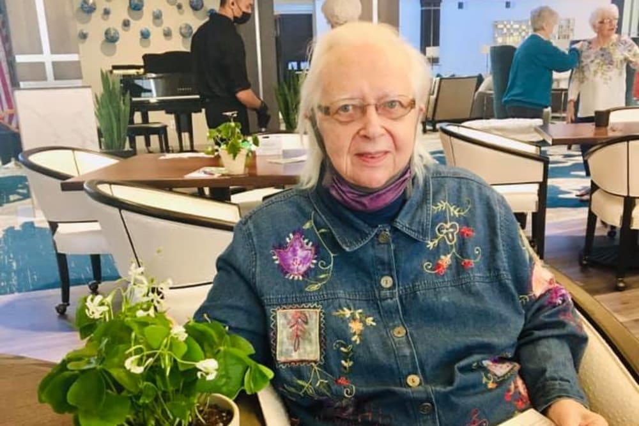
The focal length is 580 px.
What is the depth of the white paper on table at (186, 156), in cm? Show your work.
Edges: (159, 156), (213, 155)
Physical size ≈ 32.0 cm
Apparent size = √((213 − 159)² + (156 − 155)²) = 54 px
Depth = focal length × physical size / apparent size = 580 × 32.0 / 54 = 343.7 cm
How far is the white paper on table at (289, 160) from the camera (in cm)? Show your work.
Edges: (269, 162), (306, 158)
Physical size ≈ 19.1 cm
Apparent size = √((306 − 269)² + (162 − 158)²) = 37 px
Depth = focal length × physical size / apparent size = 580 × 19.1 / 37 = 299.4 cm
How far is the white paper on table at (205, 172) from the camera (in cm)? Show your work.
Edges: (187, 174), (226, 174)
Physical size ≈ 18.3 cm
Apparent size = 226 − 187 = 39 px
Depth = focal length × physical size / apparent size = 580 × 18.3 / 39 = 272.2 cm
